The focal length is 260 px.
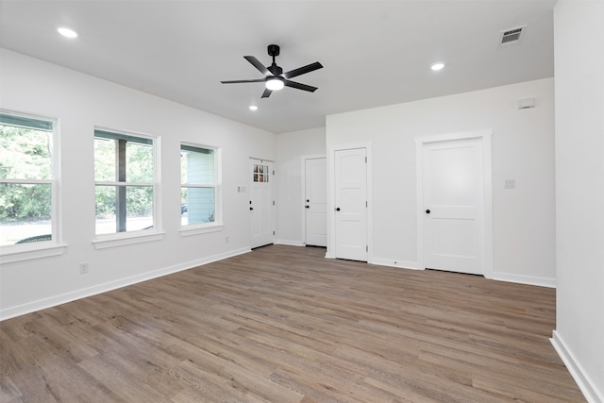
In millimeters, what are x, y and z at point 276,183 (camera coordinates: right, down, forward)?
(-673, -465, 6809)

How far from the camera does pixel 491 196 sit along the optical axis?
3.85 metres

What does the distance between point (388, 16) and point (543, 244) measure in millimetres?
3589

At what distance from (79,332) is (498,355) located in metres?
3.60

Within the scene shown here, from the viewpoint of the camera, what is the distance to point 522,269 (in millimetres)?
3674

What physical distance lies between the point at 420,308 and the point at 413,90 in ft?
9.88

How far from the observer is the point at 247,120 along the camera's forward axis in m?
5.46

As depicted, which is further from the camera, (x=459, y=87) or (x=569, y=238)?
(x=459, y=87)

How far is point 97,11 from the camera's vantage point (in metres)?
2.20

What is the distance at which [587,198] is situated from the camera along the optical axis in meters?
1.66

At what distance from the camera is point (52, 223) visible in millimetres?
3123

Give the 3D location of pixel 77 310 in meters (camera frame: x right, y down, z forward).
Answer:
(-2.46, 1.20, 2.88)

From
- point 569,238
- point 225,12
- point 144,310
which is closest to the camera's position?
point 569,238

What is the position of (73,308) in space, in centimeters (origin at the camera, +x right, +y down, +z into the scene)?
(-257, 120, 295)

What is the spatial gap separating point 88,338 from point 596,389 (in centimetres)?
371

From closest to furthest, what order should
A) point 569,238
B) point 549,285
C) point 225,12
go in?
point 569,238 → point 225,12 → point 549,285

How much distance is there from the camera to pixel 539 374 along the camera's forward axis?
1.81 m

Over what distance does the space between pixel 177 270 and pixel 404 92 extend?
4571mm

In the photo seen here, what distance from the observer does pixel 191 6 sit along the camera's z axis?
215 centimetres

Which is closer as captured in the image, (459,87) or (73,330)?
(73,330)

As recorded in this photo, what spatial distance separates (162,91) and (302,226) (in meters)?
3.97

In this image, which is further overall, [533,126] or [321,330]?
[533,126]

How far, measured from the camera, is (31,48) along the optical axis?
273 cm
